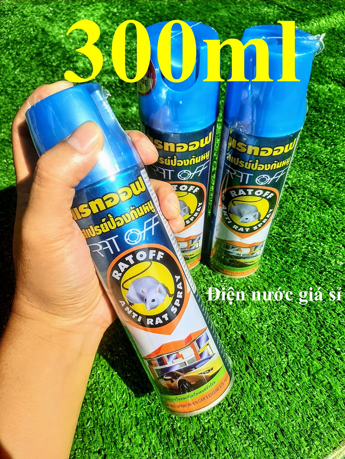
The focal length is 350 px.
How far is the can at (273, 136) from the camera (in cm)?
28.0
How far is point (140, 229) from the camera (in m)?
0.199
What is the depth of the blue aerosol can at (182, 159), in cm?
28.2
